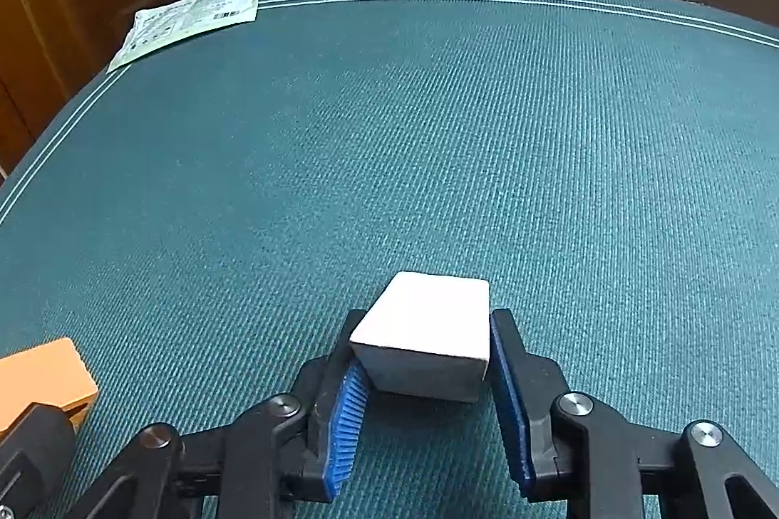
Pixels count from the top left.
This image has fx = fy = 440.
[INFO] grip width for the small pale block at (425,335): 3.1 centimeters.
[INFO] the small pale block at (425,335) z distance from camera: 9.9 centimeters.
